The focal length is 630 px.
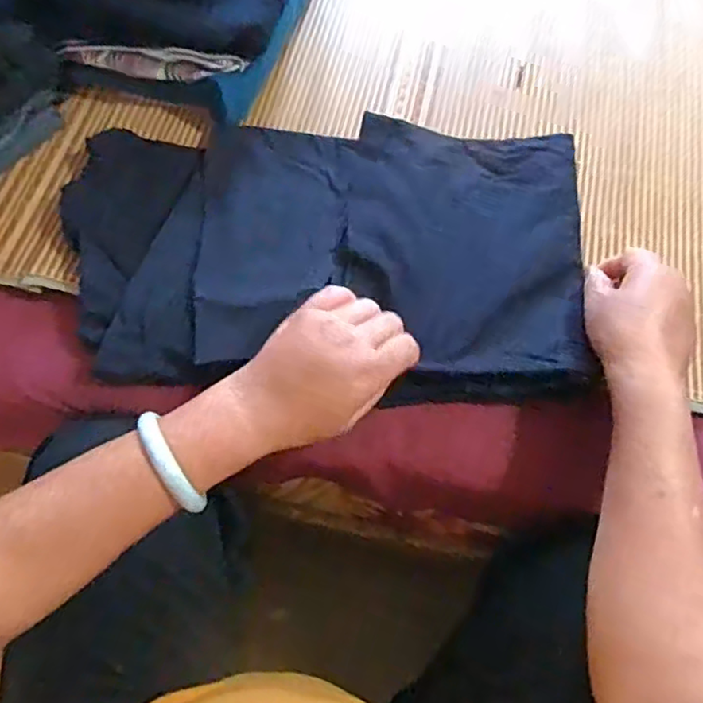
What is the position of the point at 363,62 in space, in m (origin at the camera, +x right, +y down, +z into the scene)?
(0.012, -0.287, 0.623)

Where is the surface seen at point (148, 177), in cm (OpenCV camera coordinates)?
(-17.3, -14.8, 53.3)

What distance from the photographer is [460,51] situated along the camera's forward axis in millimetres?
636

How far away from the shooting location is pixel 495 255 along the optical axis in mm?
509

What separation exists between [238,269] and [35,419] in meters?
0.211

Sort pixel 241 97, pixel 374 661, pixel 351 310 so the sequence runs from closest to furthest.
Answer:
pixel 351 310 → pixel 241 97 → pixel 374 661

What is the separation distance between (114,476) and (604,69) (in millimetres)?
590

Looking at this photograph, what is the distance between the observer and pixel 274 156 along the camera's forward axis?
1.837 feet

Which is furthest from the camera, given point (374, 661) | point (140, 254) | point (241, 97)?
point (374, 661)

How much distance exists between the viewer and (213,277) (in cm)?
50.9

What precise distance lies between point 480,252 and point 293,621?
56.3cm

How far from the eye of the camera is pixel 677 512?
14.92 inches

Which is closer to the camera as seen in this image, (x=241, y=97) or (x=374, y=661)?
(x=241, y=97)

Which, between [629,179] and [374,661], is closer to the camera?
[629,179]

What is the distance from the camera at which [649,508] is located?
1.266 ft

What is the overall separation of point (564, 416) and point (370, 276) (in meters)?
0.182

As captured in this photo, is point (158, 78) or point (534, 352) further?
point (158, 78)

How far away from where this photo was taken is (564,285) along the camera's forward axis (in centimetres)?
50.0

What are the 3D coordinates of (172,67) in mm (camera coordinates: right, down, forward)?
(-165, -263, 581)

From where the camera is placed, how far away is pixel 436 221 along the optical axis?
529 mm

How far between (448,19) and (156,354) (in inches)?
18.39

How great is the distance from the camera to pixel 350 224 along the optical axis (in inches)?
20.68

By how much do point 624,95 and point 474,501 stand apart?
1.405 feet
